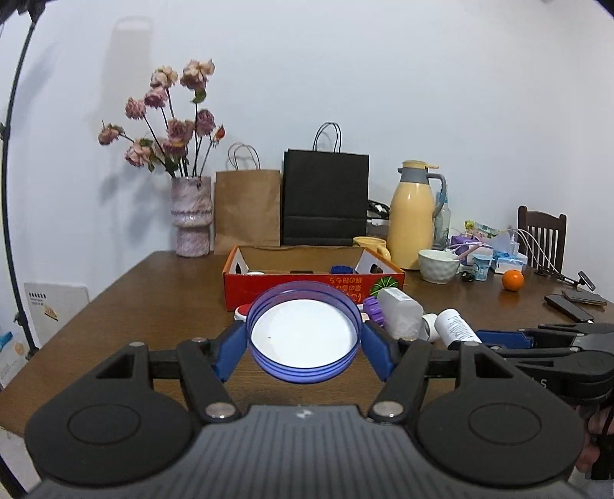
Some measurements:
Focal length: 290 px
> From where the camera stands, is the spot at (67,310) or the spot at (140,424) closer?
The spot at (140,424).
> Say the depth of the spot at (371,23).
Around 0.796 meters.
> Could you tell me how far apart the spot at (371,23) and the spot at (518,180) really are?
Around 0.948 meters.
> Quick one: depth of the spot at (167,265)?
Around 0.720 meters.
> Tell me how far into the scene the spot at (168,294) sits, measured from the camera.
Around 0.536 meters.
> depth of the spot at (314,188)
Around 0.824 meters.
